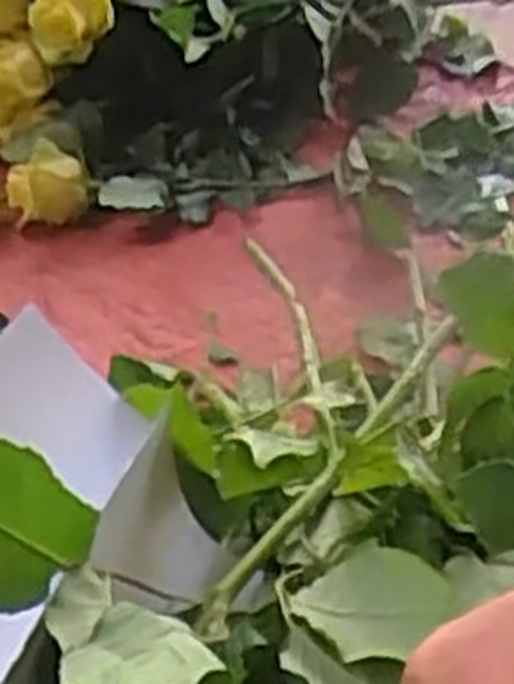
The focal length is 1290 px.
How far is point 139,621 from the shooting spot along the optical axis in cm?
32.2

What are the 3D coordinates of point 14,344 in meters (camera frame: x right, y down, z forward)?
(-0.073, 0.001, 0.384)

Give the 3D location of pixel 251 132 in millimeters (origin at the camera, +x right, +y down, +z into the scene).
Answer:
(-4, -144, 899)

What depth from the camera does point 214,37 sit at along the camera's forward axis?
88.3cm

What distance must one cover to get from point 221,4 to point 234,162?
11.8 cm

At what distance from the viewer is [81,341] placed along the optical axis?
753mm

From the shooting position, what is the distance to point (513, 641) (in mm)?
294

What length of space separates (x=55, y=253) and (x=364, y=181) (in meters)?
0.201

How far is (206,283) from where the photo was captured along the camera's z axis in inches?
31.21

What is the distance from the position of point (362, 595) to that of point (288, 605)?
0.068ft

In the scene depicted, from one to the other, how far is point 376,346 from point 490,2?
43.7 cm

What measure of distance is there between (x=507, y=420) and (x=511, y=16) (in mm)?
678

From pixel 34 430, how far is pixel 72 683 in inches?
4.52

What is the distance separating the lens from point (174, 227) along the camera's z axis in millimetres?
840

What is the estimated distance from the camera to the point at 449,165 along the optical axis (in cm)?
86.9

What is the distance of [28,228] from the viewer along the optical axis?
0.833 metres

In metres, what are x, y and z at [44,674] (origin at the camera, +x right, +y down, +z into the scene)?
(-0.056, 0.088, 0.334)

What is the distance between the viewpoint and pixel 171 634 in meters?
0.311
